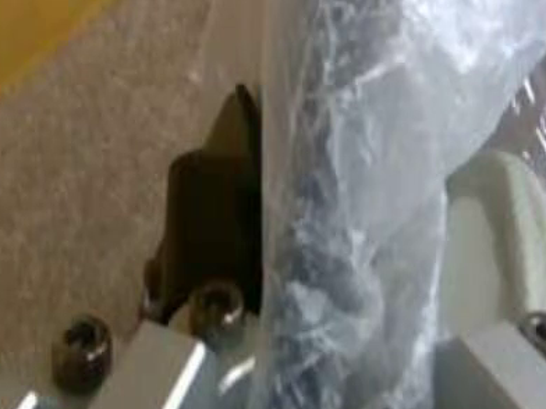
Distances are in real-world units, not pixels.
The distance separating the spot at (138, 32) and the spot at (159, 73) is roughly 29mm.
The spot at (500, 387) lies at a distance from the spot at (56, 86) of about 390mm.
The distance between the camera and the spot at (131, 100) comes out to 446mm.
In camera coordinates, the spot at (159, 73) has a depth of 458mm.
The spot at (56, 86) has a depth from the camera of 433mm.
Relative to the camera, the spot at (138, 32) sits at a depth of 465mm.
